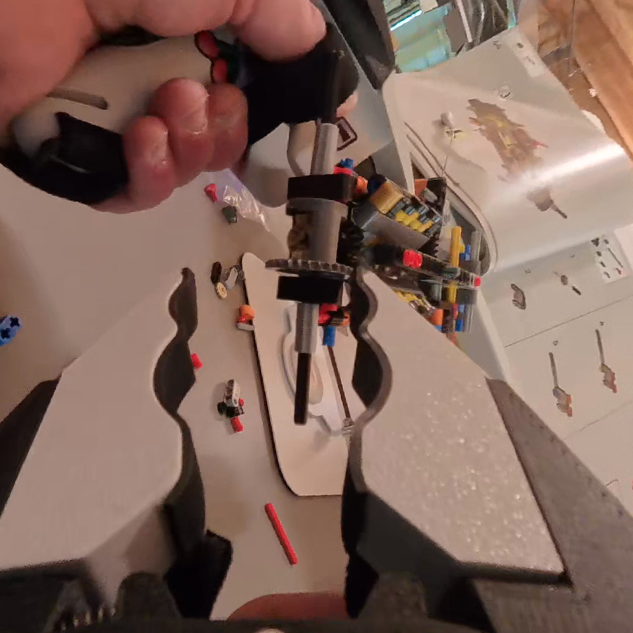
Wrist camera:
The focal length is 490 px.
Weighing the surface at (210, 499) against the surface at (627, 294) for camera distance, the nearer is the surface at (210, 499).
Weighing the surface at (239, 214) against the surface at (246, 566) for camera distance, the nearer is the surface at (246, 566).
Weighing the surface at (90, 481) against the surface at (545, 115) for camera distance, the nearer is the surface at (90, 481).
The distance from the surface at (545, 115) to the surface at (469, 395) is 468 mm.
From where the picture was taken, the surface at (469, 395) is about 92 mm away.
